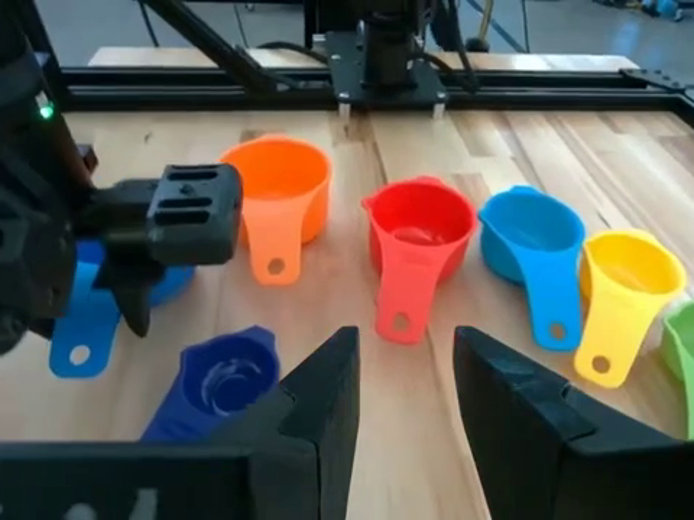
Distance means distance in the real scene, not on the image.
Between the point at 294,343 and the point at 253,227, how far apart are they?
77mm

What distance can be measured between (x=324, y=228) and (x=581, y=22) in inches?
147.82

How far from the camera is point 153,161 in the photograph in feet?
1.443

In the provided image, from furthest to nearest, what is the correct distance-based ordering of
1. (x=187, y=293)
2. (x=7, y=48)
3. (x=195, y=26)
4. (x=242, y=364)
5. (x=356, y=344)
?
(x=195, y=26)
(x=187, y=293)
(x=242, y=364)
(x=7, y=48)
(x=356, y=344)

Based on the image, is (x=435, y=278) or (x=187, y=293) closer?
(x=435, y=278)

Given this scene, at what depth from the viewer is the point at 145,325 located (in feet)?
0.873

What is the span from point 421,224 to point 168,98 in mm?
314

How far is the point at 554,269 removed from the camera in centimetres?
29.7

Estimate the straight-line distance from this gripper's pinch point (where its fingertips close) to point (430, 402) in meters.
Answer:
0.176

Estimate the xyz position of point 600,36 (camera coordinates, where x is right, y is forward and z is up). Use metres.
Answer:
(1.710, 3.057, 1.504)

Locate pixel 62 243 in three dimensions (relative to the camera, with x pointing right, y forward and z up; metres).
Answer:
(-0.112, 0.191, 0.007)

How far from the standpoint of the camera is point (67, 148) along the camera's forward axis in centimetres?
20.6

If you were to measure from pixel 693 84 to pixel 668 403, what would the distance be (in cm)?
311.3

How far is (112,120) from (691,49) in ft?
12.322

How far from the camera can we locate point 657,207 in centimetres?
41.3

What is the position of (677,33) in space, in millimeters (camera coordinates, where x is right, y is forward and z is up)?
(2354, 3199, 1613)

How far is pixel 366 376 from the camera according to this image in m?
0.280

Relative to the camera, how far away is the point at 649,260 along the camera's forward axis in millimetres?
324

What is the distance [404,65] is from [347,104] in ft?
0.248

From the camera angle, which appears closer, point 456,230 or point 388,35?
point 456,230

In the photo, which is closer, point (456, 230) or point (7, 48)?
point (7, 48)

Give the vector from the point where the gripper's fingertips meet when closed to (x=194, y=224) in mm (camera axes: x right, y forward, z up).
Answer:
(-79, 87, 33)

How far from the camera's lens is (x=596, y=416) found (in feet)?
0.204

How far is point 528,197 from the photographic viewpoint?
35.2 cm

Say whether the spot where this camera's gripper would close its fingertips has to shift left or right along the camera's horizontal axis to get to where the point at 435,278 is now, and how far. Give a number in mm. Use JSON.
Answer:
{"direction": "right", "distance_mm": 38}

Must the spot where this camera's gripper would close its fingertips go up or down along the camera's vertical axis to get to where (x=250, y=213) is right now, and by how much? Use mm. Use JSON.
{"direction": "up", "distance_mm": 49}

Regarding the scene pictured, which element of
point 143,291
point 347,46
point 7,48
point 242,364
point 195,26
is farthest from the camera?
point 347,46
